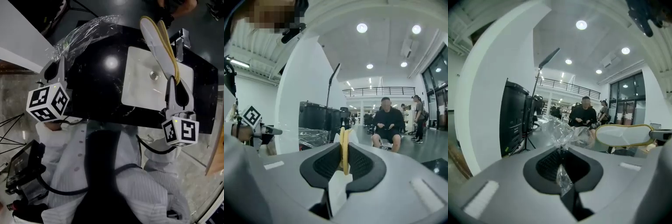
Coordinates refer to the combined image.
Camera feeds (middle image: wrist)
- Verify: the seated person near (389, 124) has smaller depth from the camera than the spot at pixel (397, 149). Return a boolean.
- false
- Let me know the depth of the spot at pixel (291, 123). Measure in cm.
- 67.8cm
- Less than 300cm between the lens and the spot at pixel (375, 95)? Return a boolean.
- false
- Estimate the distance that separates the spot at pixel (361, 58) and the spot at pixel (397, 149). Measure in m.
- 6.420m
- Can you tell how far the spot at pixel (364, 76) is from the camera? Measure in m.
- 6.043m
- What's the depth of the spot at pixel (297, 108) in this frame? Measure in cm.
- 74.8cm
